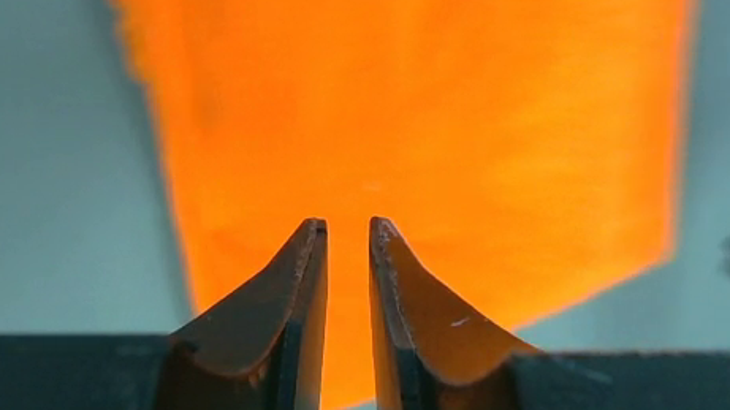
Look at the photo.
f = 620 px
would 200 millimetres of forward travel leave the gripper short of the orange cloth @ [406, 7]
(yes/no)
No
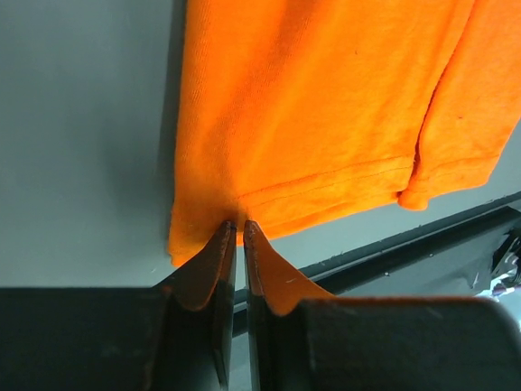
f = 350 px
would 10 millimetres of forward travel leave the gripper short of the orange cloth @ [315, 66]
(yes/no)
Yes
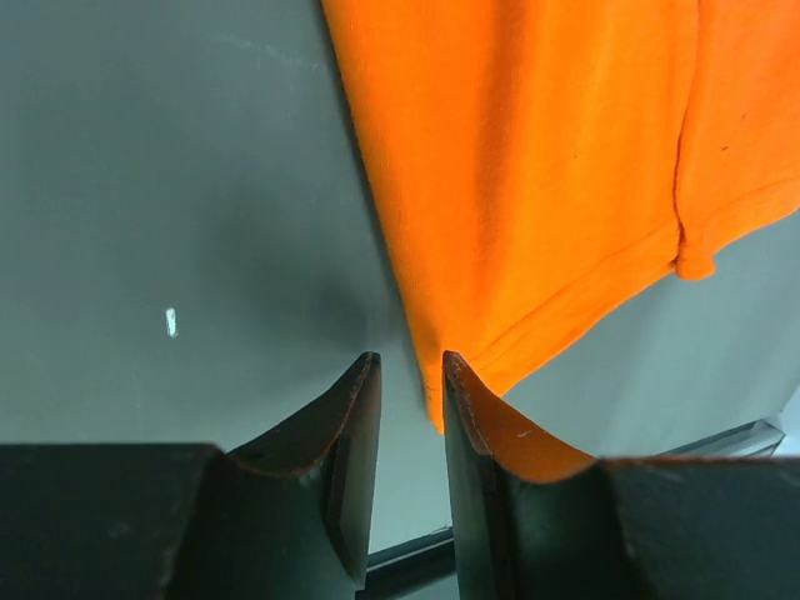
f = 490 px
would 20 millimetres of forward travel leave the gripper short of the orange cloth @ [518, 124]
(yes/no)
Yes
